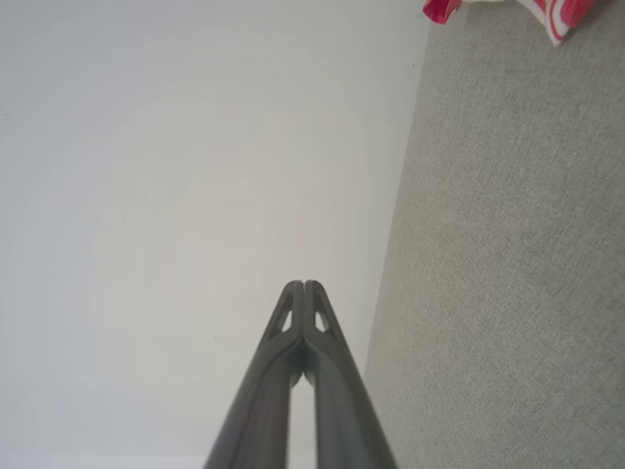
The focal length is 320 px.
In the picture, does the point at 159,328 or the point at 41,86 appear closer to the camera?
the point at 41,86

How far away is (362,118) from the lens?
0.51 m

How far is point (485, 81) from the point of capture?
0.21m

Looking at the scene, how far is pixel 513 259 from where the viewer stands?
0.18 meters

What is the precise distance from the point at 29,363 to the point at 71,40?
0.60m

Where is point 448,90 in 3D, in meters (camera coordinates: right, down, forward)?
(0.110, -0.116, 0.262)

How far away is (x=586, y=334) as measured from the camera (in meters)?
0.14

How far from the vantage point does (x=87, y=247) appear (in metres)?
0.53

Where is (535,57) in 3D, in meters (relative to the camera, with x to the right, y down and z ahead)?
(0.115, -0.091, 0.166)

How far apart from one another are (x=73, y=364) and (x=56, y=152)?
0.42 m

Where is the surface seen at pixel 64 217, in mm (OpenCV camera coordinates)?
(-408, -27, 506)

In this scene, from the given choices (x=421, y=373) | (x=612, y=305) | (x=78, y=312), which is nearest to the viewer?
(x=612, y=305)

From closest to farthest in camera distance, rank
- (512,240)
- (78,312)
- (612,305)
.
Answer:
1. (612,305)
2. (512,240)
3. (78,312)

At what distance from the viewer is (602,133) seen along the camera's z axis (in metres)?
0.13

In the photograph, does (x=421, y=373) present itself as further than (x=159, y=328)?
No

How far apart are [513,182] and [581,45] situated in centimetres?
6.9

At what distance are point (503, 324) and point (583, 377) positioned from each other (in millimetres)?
51

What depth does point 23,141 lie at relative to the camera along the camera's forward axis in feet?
1.49

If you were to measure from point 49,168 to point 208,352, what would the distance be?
1.411 ft

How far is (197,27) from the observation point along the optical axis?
0.44 meters

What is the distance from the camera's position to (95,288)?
56.1cm

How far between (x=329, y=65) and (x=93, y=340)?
654 millimetres

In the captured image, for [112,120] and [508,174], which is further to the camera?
[112,120]
